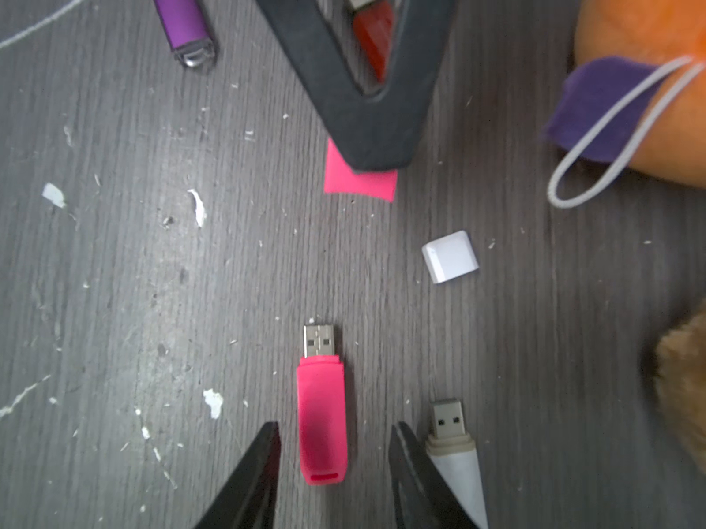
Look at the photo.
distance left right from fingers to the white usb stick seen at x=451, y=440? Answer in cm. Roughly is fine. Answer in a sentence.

Centering the tool tip on the white usb stick seen at x=451, y=440 calls for a sideways translation of 4 centimetres right.

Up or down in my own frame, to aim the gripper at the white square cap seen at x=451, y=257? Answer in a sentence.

To aim directly at the white square cap seen at x=451, y=257, the end effector must shift, in its own frame, up.

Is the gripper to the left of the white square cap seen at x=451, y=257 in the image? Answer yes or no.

yes

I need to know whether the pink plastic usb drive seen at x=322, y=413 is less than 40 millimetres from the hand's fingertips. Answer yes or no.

yes

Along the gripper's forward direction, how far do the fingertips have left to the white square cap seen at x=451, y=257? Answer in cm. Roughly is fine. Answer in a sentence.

In the gripper's forward direction, the gap from the tips to the white square cap seen at x=451, y=257 measures 5 centimetres.

